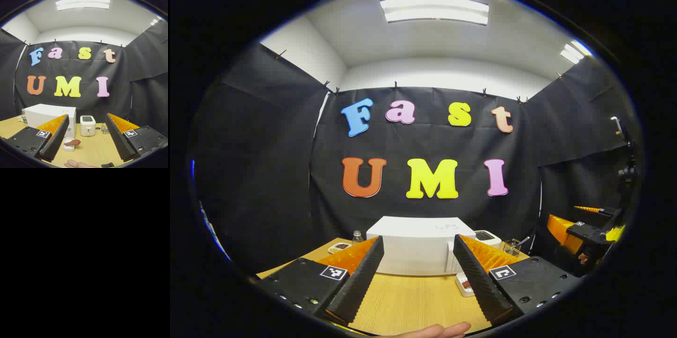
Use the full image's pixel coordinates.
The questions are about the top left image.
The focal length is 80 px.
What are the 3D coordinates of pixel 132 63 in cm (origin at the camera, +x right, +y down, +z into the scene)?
(74.3, -36.1, 93.3)

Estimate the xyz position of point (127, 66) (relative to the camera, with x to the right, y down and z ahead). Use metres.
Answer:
(0.708, -0.328, 1.051)

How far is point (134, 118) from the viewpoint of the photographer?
29.68 inches

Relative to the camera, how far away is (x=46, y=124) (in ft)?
0.30

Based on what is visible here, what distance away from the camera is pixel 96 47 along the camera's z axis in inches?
45.36

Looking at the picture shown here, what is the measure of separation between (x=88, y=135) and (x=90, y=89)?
66.1 centimetres

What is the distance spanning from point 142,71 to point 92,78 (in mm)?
717

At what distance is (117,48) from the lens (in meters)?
1.15

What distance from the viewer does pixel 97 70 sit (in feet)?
3.48

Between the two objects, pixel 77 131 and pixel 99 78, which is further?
pixel 99 78

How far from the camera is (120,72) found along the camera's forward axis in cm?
105.0

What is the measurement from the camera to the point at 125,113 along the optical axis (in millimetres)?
917

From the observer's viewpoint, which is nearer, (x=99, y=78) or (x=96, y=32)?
(x=99, y=78)

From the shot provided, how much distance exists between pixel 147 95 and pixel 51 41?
1.75 m

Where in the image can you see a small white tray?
(69, 149)

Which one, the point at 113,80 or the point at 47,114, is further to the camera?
the point at 113,80

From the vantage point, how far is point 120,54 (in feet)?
3.59

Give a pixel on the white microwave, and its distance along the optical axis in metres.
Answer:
(48, 115), 0.462 metres

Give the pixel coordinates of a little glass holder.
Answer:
[104,128]

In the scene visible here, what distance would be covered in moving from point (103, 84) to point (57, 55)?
871 millimetres

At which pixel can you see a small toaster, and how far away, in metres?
(87,125), 0.509 metres
